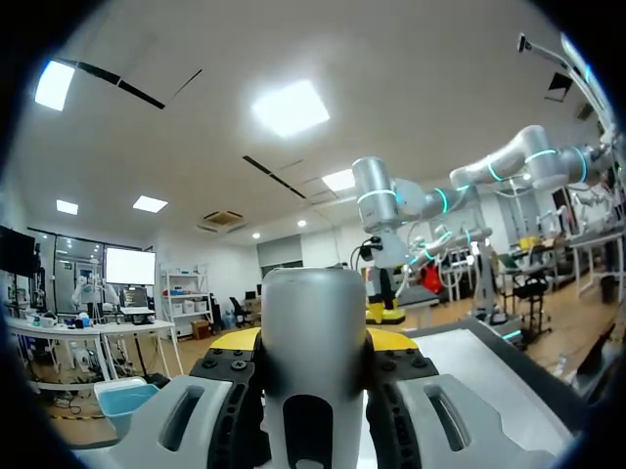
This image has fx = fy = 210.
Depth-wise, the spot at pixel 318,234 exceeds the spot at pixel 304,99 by 416cm.
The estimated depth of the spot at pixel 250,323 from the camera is 514cm.
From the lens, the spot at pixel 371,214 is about 46cm away.
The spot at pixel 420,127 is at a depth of 212cm.
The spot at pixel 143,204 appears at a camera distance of 268cm.
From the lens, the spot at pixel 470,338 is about 44cm away.
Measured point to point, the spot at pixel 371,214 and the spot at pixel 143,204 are 397cm apart.
